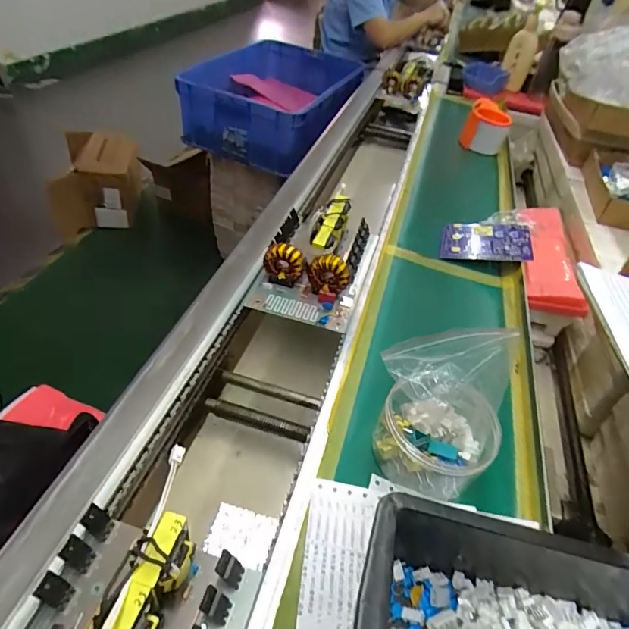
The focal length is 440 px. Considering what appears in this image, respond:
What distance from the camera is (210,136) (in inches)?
51.12

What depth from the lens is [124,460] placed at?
37.1cm

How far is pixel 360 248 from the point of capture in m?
0.64

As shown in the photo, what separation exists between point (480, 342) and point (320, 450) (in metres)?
0.17

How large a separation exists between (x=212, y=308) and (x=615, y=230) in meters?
0.62

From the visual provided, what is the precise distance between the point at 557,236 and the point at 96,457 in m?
0.70

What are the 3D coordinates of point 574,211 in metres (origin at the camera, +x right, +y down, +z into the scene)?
(0.442, -0.174, 0.755)

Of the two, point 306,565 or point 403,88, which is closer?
point 306,565

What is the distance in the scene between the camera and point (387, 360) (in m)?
0.37

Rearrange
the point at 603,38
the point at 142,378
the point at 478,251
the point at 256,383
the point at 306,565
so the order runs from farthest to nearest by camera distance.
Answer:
the point at 603,38
the point at 478,251
the point at 256,383
the point at 142,378
the point at 306,565

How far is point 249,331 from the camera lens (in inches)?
23.97

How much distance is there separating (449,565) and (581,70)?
947 mm

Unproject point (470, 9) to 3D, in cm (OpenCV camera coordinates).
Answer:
(79.7, -156.1, 227.4)

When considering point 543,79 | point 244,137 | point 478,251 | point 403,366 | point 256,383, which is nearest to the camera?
point 403,366

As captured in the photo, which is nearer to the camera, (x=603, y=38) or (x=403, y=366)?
(x=403, y=366)

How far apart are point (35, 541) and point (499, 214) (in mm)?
708

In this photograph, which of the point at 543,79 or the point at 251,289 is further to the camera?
the point at 543,79

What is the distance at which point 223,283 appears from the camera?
0.53m

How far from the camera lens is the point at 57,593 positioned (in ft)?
0.97

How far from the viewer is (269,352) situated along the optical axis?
64.8 centimetres

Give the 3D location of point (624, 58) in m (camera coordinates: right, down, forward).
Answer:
(0.617, -0.510, 0.886)

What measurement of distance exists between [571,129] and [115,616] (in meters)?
0.99

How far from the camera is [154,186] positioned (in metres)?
2.01
